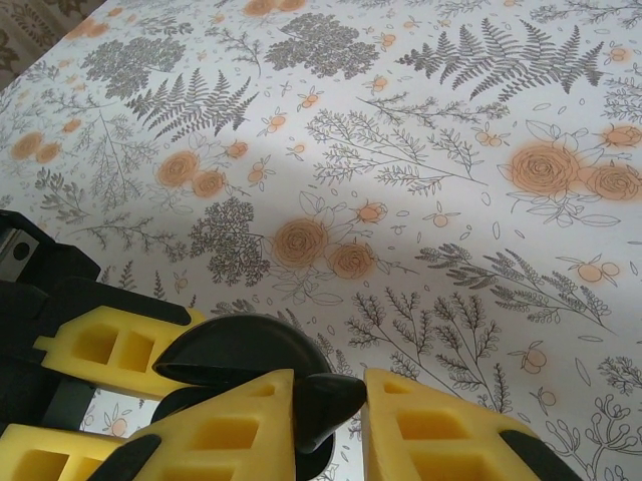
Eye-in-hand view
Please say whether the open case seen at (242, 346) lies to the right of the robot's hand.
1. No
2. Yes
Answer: 1
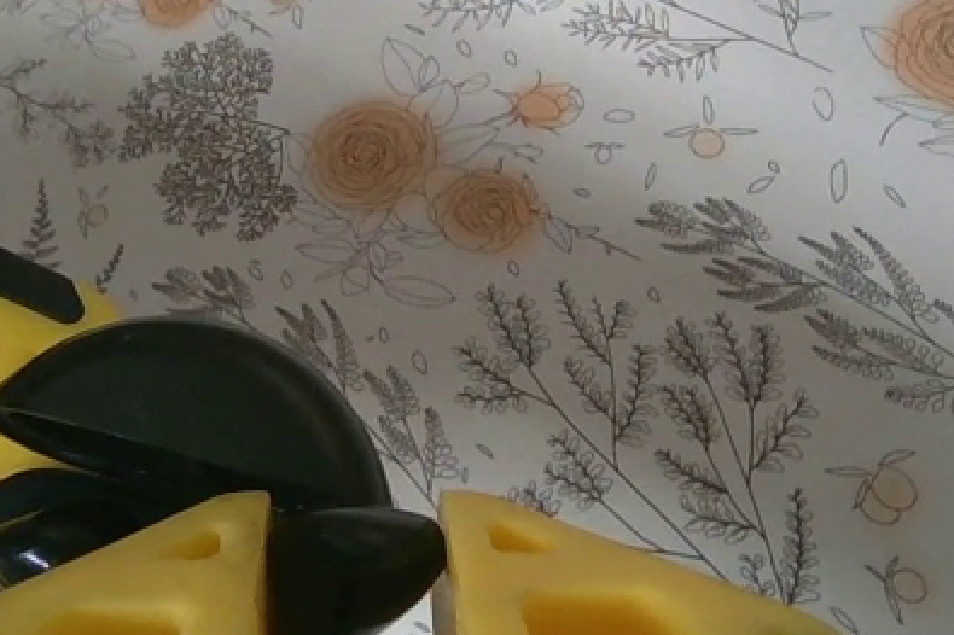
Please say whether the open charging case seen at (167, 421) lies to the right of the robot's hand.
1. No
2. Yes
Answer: 1
